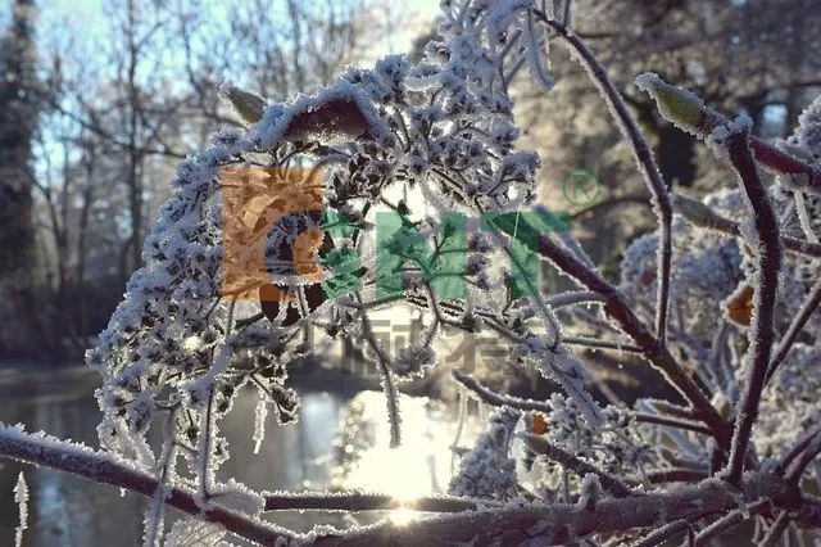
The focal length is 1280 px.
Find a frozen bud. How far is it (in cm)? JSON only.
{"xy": [679, 105], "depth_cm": 39.1}
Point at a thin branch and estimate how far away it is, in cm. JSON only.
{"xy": [762, 301], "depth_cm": 43.0}
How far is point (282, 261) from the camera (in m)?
0.37
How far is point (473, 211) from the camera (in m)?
0.40
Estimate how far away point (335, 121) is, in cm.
37.1
